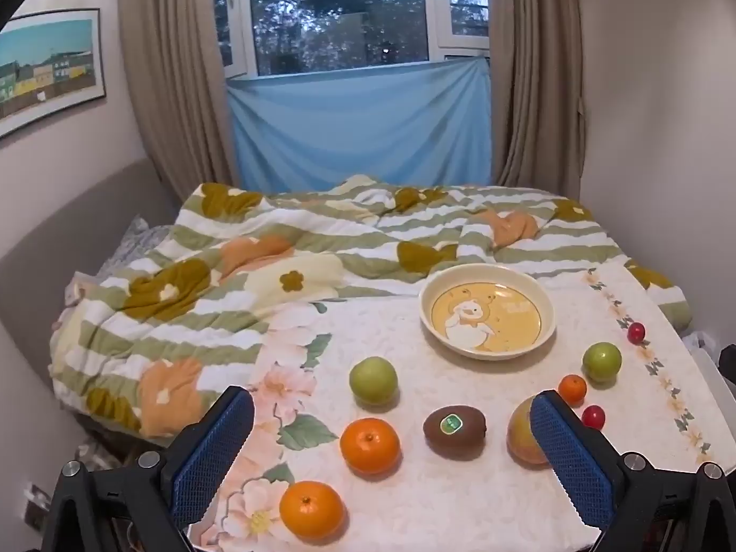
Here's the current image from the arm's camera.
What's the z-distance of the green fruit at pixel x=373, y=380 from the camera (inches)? 14 in.
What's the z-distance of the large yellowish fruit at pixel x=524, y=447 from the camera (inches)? 11 in.
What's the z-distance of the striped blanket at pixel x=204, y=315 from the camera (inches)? 33 in.
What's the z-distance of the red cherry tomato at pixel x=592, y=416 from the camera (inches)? 12 in.
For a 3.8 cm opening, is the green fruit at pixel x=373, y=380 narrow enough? No.
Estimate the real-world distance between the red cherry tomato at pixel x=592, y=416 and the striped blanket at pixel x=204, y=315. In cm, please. 93 cm.
